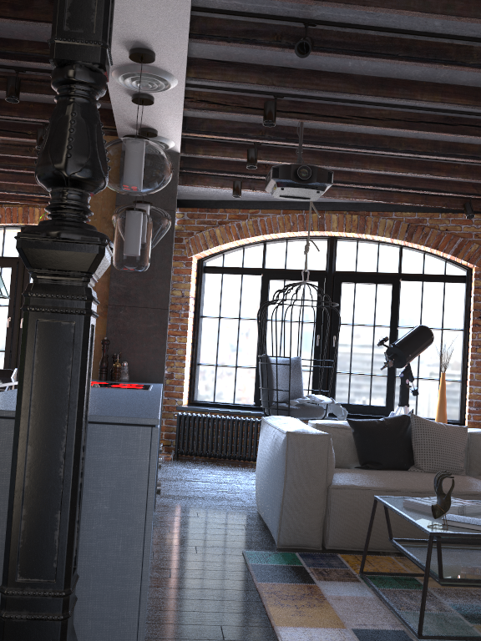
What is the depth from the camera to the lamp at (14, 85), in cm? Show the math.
Opposite edges: (15, 71), (12, 103)
True size across the view ≈ 20.1 cm
Size in the image = sqrt((15 - 12)^2 + (103 - 71)^2) = 32 px
Focal length ≈ 740 px
Depth = focal length * true size / size in the image = 740 * 20.1 / 32 = 464.8 cm
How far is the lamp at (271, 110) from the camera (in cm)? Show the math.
Opposite edges: (271, 98), (269, 127)
True size across the view ≈ 18.5 cm
Size in the image = sqrt((271 - 269)^2 + (127 - 98)^2) = 29 px
Depth = focal length * true size / size in the image = 740 * 18.5 / 29 = 472.1 cm
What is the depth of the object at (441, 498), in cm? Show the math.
Opposite edges: (445, 471), (440, 517)
True size across the view ≈ 18.4 cm
Size in the image = sqrt((445 - 440)^2 + (517 - 471)^2) = 46 px
Depth = focal length * true size / size in the image = 740 * 18.4 / 46 = 296.0 cm
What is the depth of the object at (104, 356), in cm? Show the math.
Opposite edges: (105, 337), (103, 381)
True size across the view ≈ 28.7 cm
Size in the image = sqrt((105 - 103)^2 + (381 - 337)^2) = 44 px
Depth = focal length * true size / size in the image = 740 * 28.7 / 44 = 482.7 cm
